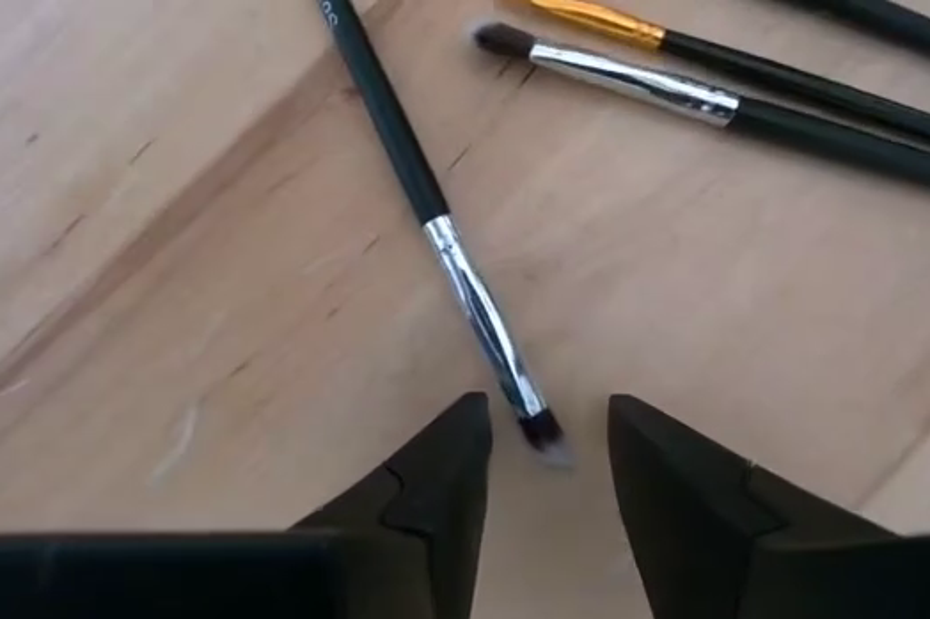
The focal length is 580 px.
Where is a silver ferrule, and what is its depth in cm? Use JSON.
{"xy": [467, 284], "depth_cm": 10.4}
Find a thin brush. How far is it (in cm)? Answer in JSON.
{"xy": [851, 103], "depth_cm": 10.5}
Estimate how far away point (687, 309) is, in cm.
10.6
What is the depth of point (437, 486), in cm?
7.0
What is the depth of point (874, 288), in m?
0.11
